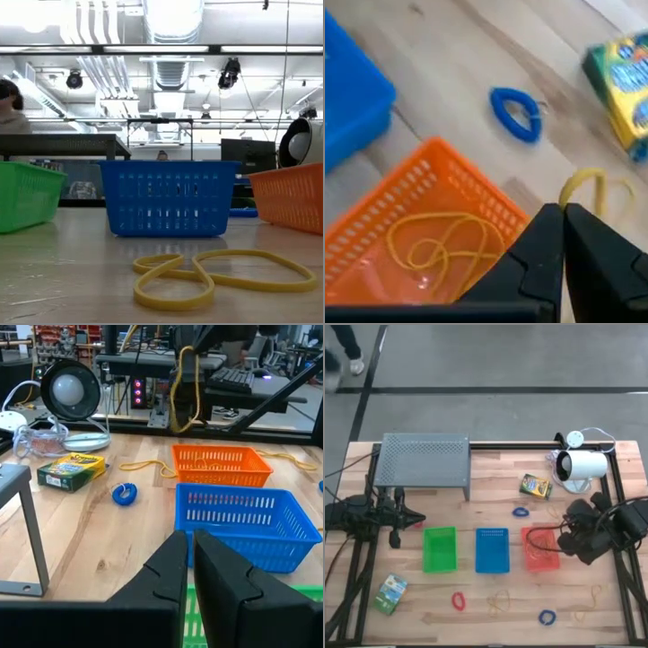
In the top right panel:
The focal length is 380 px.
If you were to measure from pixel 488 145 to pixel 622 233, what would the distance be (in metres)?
0.140

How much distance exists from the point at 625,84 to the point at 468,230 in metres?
0.191

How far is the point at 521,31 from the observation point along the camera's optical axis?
389 millimetres

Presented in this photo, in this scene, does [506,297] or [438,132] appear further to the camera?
[438,132]

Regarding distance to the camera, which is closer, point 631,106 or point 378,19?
point 631,106

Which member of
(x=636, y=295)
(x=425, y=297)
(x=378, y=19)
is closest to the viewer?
(x=636, y=295)

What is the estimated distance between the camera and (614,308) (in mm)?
63

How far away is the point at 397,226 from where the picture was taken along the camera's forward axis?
318 millimetres

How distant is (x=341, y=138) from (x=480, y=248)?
133 millimetres

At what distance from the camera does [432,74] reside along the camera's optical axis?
37.3 cm

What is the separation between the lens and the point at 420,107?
361mm

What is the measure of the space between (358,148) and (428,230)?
3.67 inches

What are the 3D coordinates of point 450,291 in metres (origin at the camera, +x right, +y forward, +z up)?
(-0.027, 0.300, -0.100)

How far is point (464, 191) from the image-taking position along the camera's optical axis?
31.7 cm

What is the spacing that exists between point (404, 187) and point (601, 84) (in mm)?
198

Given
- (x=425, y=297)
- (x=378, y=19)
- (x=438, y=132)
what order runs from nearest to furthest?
(x=425, y=297) → (x=438, y=132) → (x=378, y=19)

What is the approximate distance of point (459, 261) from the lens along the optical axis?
0.308m

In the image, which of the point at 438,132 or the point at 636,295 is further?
the point at 438,132

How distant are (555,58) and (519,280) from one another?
13.48 inches

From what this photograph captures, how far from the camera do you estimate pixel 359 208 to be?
270mm

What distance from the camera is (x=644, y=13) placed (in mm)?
396

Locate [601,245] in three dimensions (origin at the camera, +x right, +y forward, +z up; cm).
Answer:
(2.4, 7.6, -1.7)

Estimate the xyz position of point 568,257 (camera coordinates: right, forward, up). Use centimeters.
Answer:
(2.0, 9.1, -2.3)
